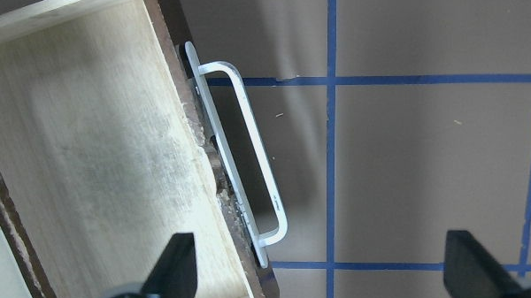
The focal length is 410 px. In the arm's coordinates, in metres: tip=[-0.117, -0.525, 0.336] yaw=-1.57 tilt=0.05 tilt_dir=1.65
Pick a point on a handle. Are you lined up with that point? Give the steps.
Handle: pixel (262, 240)
Going straight down, the gripper lands at: (320, 113)
Error right in the picture: about -0.051 m
Error up in the picture: about -0.090 m
Picture right, in the arm's axes = (cos(yaw), sin(yaw)) = (cos(-1.57), sin(-1.57)) = (0.001, -1.000)
Picture up, in the arm's axes = (-sin(yaw), cos(yaw)) = (1.000, 0.001)
Move = error right * picture right + error up * picture up = -0.051 * (0.001, -1.000) + (-0.090) * (1.000, 0.001) = (-0.090, 0.051) m
Target = tip + move = (-0.117, -0.525) + (-0.090, 0.051) = (-0.207, -0.474) m
Length of the move = sqrt((-0.090)^2 + 0.051^2) = 0.103 m
Lined up (within 0.02 m)? 0.103 >= 0.02, so no
